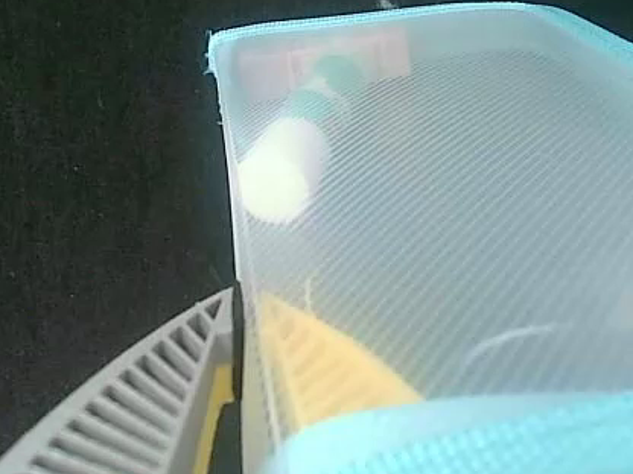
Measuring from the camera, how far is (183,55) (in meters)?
0.241

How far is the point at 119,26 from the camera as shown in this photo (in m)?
0.237

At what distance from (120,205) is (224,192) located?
0.124 feet

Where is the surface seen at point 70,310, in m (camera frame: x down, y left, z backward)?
(0.027, 0.091, -0.256)

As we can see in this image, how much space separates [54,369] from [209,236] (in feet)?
0.252

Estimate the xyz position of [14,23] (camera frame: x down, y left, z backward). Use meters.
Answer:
(-0.073, 0.104, -0.235)

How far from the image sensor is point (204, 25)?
23.9 cm

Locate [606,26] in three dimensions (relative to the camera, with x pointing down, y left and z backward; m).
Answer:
(-0.075, -0.103, -0.246)

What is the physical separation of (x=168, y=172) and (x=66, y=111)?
0.041 m

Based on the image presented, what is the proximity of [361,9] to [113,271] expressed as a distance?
0.427 ft

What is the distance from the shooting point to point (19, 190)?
24.8 centimetres

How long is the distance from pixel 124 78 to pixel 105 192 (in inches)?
1.63

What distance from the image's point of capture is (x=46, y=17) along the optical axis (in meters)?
0.235

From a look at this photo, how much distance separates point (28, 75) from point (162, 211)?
66 mm

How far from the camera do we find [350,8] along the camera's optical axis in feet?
0.791

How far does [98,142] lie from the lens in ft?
0.805

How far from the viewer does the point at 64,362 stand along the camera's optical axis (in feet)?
0.850

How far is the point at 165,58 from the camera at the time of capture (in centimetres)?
24.1
